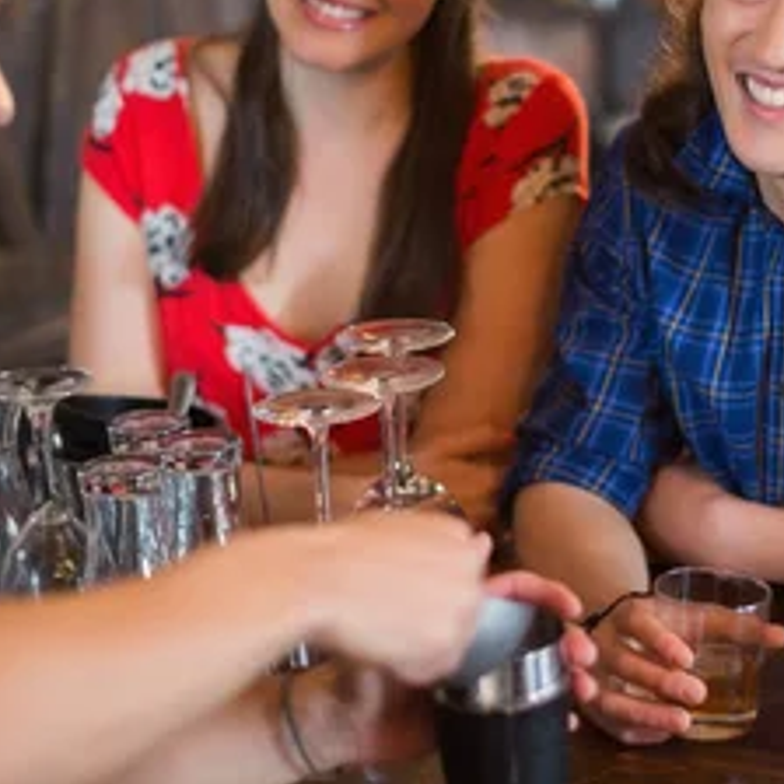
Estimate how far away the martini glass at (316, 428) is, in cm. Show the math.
Endpoints: (362, 391), (287, 669)
Physical size ≈ 24.9 cm
Size in pixels = sqrt((362 - 287)^2 + (669 - 391)^2) = 288 px
Focal length ≈ 2490 px
Distance = focal length * physical size / size in pixels = 2490 * 24.9 / 288 = 215.3 cm
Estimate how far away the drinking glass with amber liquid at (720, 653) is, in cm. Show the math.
Endpoints: (710, 569), (710, 741)
Physical size ≈ 13.8 cm
Size in pixels = 741 - 569 = 172 px
Distance = focal length * physical size / size in pixels = 2490 * 13.8 / 172 = 199.8 cm
